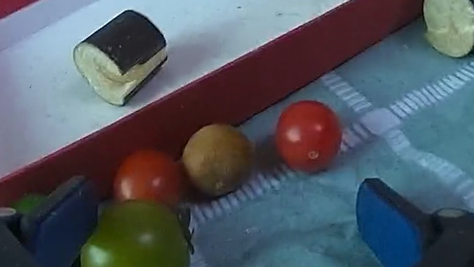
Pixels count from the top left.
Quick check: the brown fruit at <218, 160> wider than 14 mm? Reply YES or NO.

YES

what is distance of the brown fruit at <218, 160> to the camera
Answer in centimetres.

Roughly 18.3 cm from the viewpoint.

